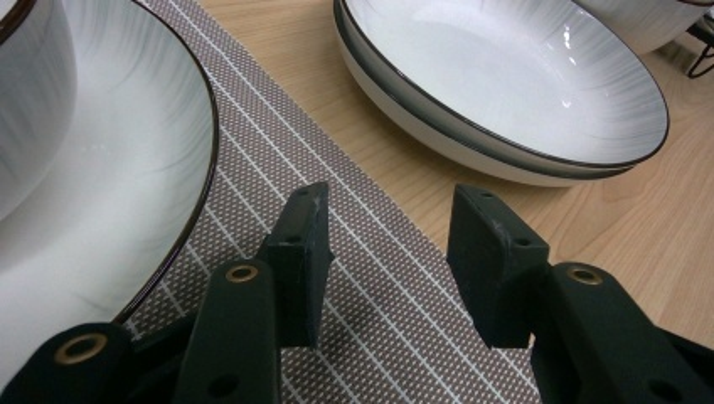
> What is the depth value of the surface at (15,201)? Use cm. Return JSON.
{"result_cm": 8.3}
> Please report the distance between the lens and the surface at (686,191). Use cm. Return JSON.
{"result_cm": 21.8}
> Estimate the distance that separates the surface at (526,300) and the surface at (15,201). Use cm. Return JSON.
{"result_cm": 11.4}
> Is the surface at (507,159) out past 9.9 cm from the camera? Return JSON.
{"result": true}
> Compute the depth of the surface at (527,381) in camera coordinates. Use cm. Return JSON.
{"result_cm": 12.8}
